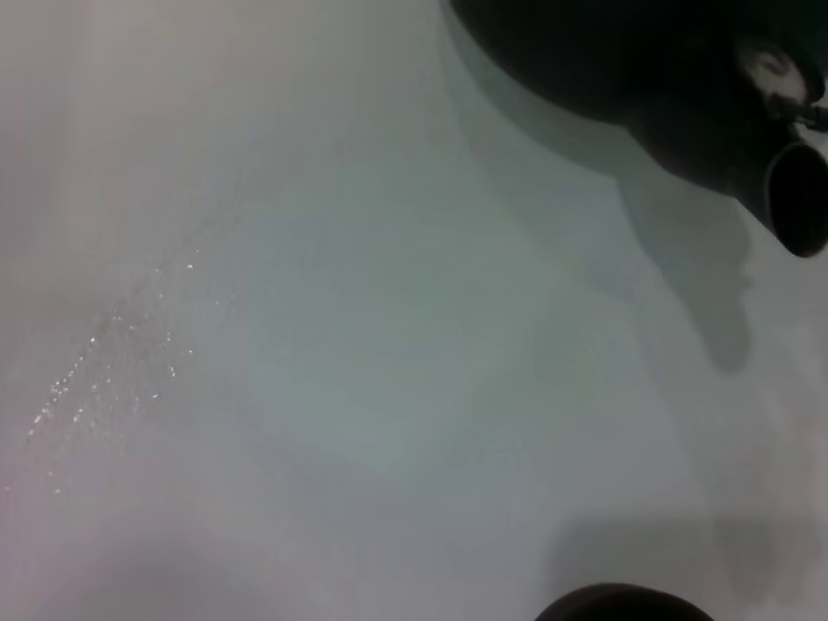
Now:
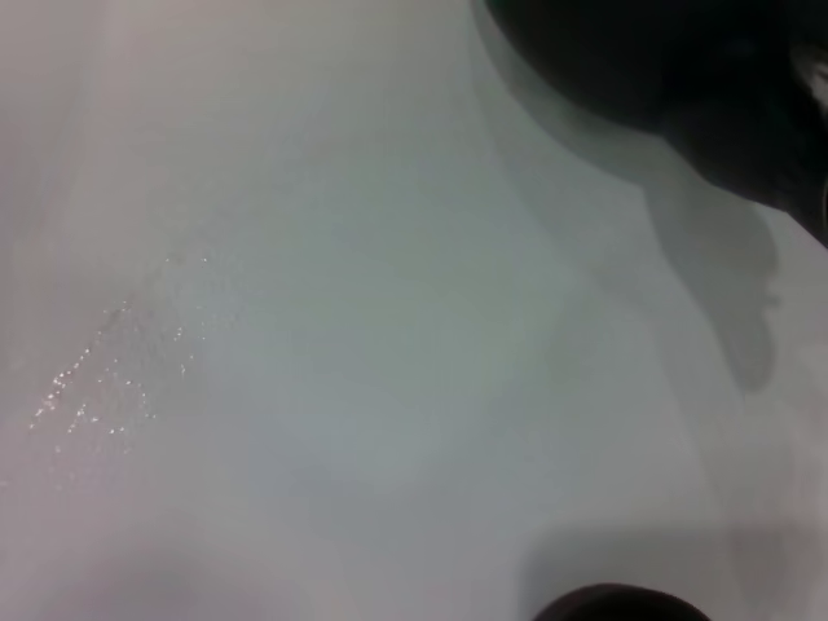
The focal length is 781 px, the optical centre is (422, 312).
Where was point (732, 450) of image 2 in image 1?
[710, 432]
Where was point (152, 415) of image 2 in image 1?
[145, 418]
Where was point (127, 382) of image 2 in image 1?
[121, 386]
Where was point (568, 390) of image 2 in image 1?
[549, 379]
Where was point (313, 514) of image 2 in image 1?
[305, 507]
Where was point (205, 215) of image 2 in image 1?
[191, 223]
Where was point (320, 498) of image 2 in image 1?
[310, 492]
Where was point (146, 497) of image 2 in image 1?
[143, 496]
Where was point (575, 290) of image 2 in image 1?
[552, 282]
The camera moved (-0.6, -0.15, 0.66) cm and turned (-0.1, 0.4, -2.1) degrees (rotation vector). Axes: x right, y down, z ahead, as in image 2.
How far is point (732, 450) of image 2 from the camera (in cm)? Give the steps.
In image 1: (710, 432)
Lens distortion: small
Without the rotation = (710, 432) rotated by (0.1, -0.4, 2.1) degrees = (699, 441)
Shift in x = 699 - 732 = -33 px
Pixels from centre = 699 - 422 = 277 px
Depth = (focal length × move right - pixels from centre × move ahead) / shift = (781 × (-0.6) - 277 × 0.66) / (-33) = (-468.6 - 182.82) / (-33) = -651.42 / (-33) = 19.7 cm
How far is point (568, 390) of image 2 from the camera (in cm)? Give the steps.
In image 1: (549, 379)
Lens distortion: small
Without the rotation = (549, 379) rotated by (0.1, -0.4, 2.1) degrees = (541, 382)
Shift in x = 541 - 568 = -27 px
Pixels from centre = 541 - 422 = 119 px
Depth = (focal length × move right - pixels from centre × move ahead) / shift = (781 × (-0.6) - 119 × 0.66) / (-27) = (-468.6 - 78.54) / (-27) = -547.14 / (-27) = 20.3 cm
